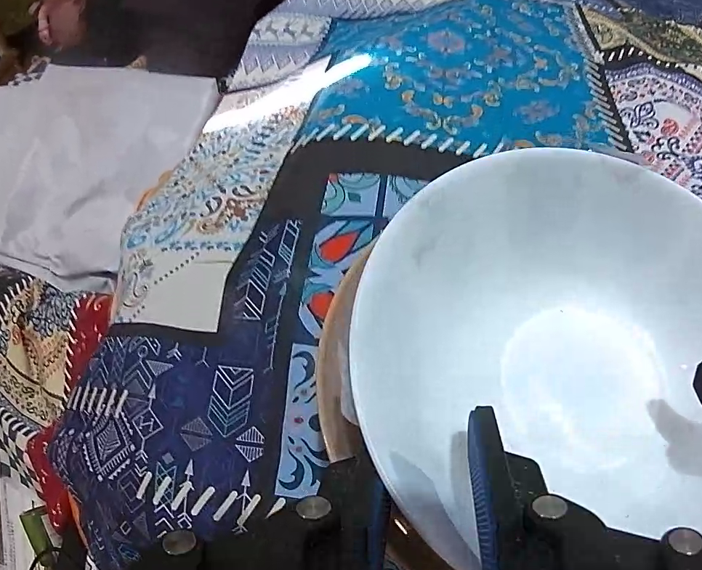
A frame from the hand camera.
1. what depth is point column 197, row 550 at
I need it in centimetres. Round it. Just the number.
7
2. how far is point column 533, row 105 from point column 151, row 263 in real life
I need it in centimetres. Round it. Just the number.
25
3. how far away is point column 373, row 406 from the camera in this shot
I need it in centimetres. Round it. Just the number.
9
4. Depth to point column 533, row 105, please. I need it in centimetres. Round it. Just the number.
26
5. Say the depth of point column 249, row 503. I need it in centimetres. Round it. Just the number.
15
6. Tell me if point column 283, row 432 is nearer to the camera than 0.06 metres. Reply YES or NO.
NO
